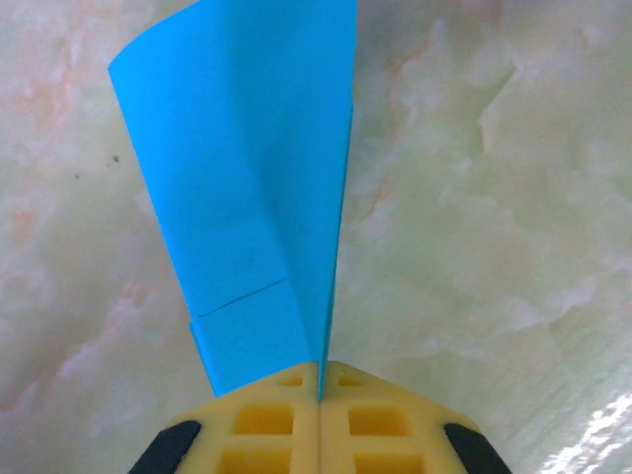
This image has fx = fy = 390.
depth from camera for the paper plane seen at x=258, y=197
Use cm. Answer in a sentence. -> The z-distance from the camera to the paper plane seen at x=258, y=197 is 11.8 centimetres.
What depth does the camera see point x=473, y=318 at? Use cm. Answer in a sentence. -> The estimated depth of point x=473, y=318 from the camera is 10.3 centimetres.
How far is the paper plane seen at x=258, y=197 away from point x=431, y=340? Use cm. Answer in a sentence. -> The distance separating the paper plane seen at x=258, y=197 and point x=431, y=340 is roughly 6.4 centimetres.
